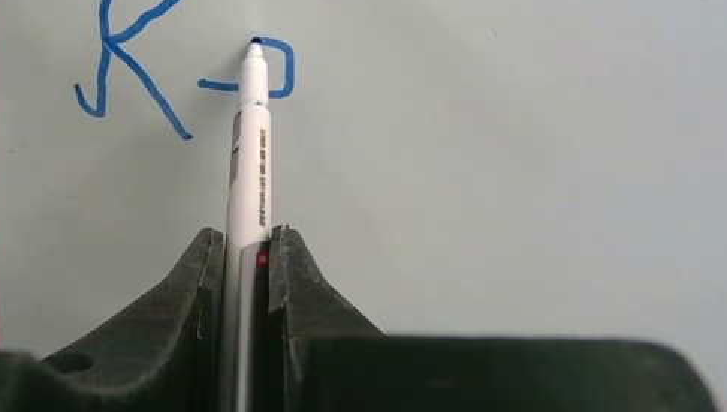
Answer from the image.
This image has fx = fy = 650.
Operator: How far away does pixel <159, 176> sit from the point where this was shot?
A) 22.0 centimetres
B) 10.3 centimetres
Robot: A
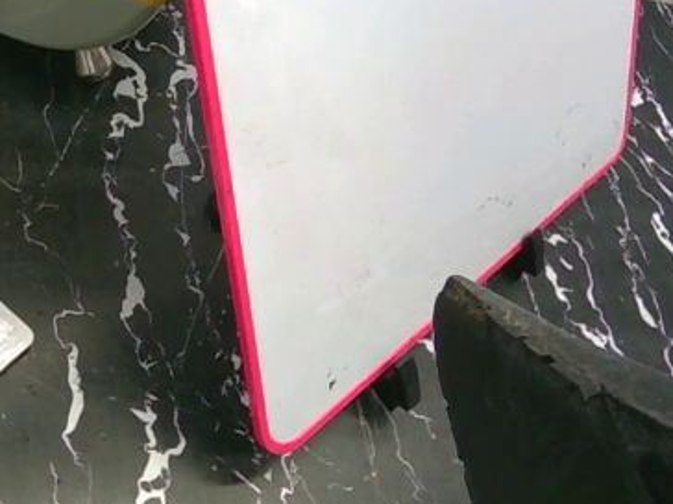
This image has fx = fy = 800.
Operator: How far away does pixel <322, 320> sit from the point where this was shot?
A) 71.8 centimetres
B) 131.8 centimetres
C) 39.1 centimetres
D) 242.1 centimetres
Robot: C
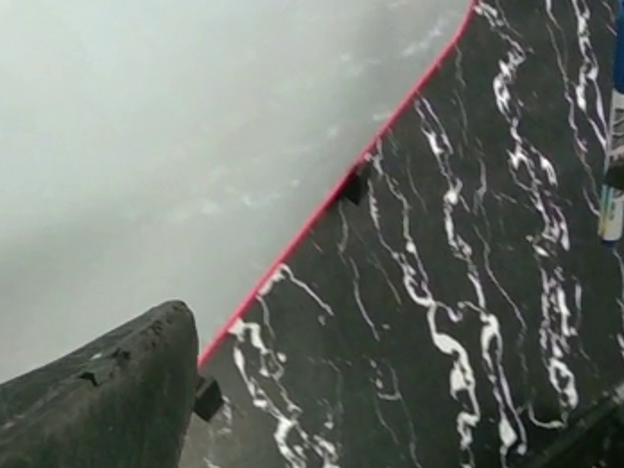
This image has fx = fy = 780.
Operator: How far away does pixel <359, 18> sit from the point where this was shot?
A) 33.8 centimetres
B) 20.6 centimetres
C) 91.2 centimetres
D) 55.6 centimetres
Robot: A
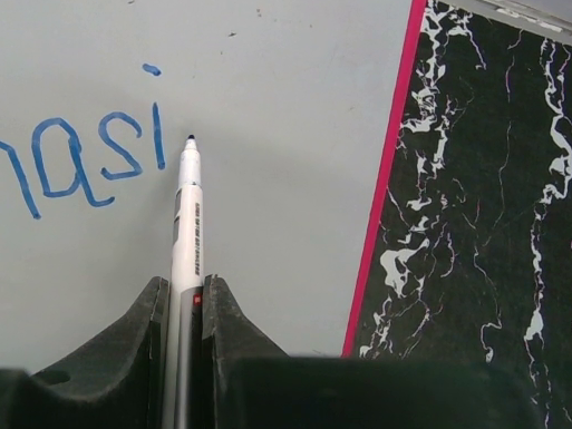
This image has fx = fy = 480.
Operator: How far away does pixel <304, 99> sit from the point where this was shot?
A) 10.3 centimetres
B) 20.6 centimetres
C) 41.0 centimetres
Robot: B
